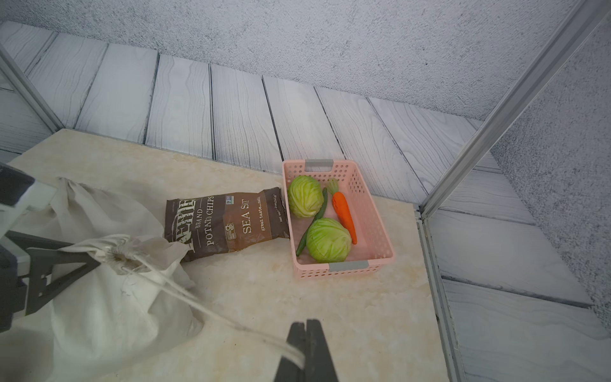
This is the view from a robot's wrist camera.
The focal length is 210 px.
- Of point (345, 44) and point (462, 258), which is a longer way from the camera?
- Point (345, 44)
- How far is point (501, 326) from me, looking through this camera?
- Around 17.2 inches
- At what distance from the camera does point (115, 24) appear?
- Around 27.1 inches
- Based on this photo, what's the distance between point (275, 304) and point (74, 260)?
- Around 11.7 inches
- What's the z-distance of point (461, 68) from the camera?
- Around 27.7 inches
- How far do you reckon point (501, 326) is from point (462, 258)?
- Around 5.6 inches
